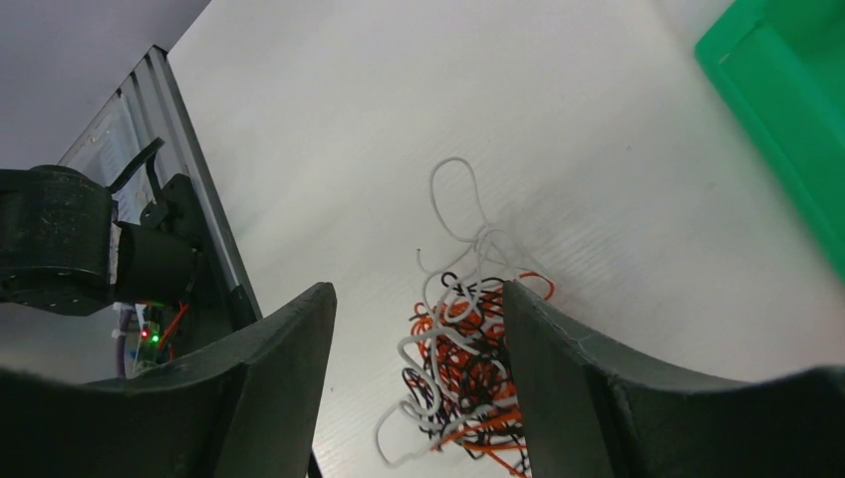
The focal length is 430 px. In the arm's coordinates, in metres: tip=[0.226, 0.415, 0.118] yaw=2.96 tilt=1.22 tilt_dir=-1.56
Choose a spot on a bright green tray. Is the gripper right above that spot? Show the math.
Bright green tray: at (769, 52)
Going straight down, the gripper lands at: (505, 318)
Offset right in the image ≈ 0.128 m
Offset up in the image ≈ 0.094 m
Image right, in the arm's axes = (cos(yaw), sin(yaw)) = (cos(2.96), sin(2.96)) = (-0.984, 0.181)
Image up, in the arm's axes = (-sin(yaw), cos(yaw)) = (-0.181, -0.984)
Move = offset right · image right + offset up · image up = 0.128 · (-0.984, 0.181) + 0.094 · (-0.181, -0.984) = (-0.143, -0.069) m
Goal = tip + move = (0.226, 0.415) + (-0.143, -0.069) = (0.083, 0.346) m
Distance to move = √((-0.143)² + (-0.069)²) = 0.159 m
Lined up (within 0.02 m)? 0.159 ≥ 0.02, so no
